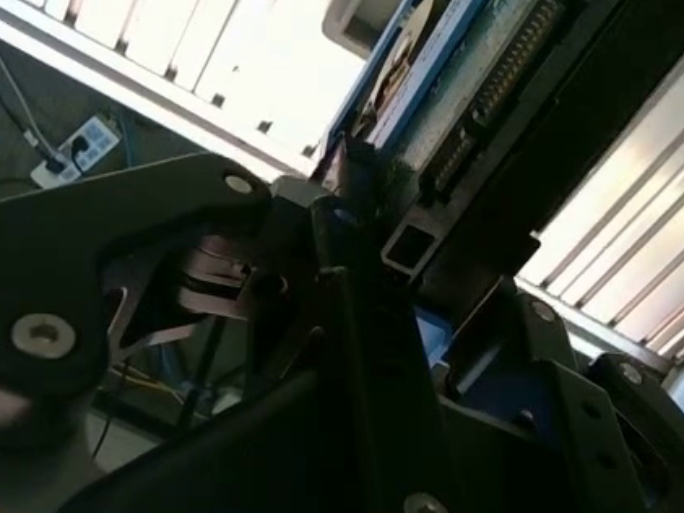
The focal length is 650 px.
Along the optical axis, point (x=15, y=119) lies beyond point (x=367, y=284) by 133.3 cm.
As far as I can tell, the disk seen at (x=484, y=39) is 12.1 cm from the camera.
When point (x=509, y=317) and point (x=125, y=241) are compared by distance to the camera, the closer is point (x=125, y=241).
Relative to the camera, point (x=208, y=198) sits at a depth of 10.7 cm.
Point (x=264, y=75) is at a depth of 48.6 cm.
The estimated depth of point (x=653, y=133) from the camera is 48.4 cm.
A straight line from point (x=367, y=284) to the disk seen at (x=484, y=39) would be 5.5 cm long.
